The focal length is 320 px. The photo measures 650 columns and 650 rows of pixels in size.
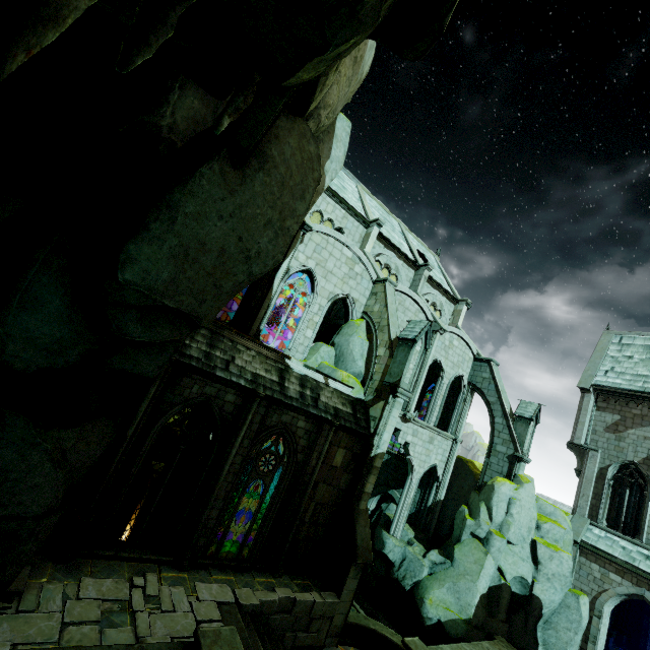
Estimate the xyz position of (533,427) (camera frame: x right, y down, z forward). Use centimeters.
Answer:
(1348, 659, 2098)

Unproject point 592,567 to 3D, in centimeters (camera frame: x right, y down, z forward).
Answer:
(1554, 1407, 1888)

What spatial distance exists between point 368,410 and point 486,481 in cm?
1171

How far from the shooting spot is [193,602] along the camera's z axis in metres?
8.89

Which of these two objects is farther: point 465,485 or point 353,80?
point 465,485

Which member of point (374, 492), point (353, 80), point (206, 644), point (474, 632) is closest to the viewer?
point (206, 644)

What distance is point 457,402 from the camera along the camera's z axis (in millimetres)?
24531

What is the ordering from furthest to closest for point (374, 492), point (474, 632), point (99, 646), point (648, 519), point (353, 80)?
1. point (374, 492)
2. point (648, 519)
3. point (474, 632)
4. point (353, 80)
5. point (99, 646)

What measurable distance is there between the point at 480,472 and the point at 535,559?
493 cm

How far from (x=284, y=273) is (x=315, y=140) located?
23.4 ft

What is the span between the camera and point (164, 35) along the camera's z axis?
1852 mm

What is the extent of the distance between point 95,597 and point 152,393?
4.86m

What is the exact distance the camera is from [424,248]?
108 ft

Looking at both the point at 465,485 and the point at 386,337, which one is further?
the point at 465,485

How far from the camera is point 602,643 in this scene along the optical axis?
17.4 m

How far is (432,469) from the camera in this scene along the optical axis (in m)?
23.3

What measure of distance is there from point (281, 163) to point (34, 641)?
37.0ft

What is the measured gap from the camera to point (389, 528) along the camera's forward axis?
69.6ft

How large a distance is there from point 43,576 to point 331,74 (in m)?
13.5

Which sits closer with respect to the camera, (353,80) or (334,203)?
(353,80)

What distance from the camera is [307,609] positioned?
1110cm

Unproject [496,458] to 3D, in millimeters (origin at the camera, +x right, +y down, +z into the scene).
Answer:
(11000, 8585, 20891)

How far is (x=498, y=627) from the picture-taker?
1636 cm
